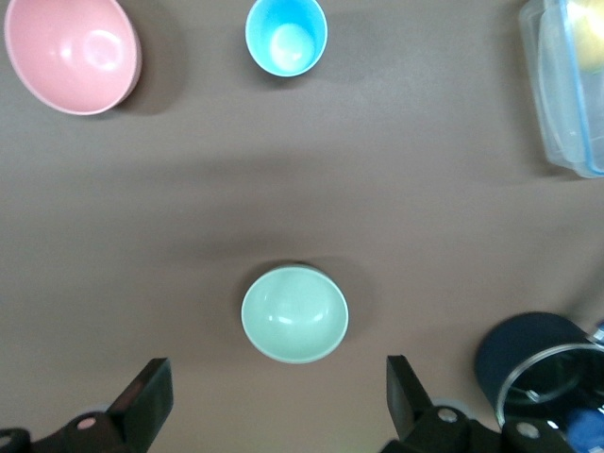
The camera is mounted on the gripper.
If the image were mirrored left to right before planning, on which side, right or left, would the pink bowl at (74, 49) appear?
Right
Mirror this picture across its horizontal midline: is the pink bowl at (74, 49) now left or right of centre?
Left
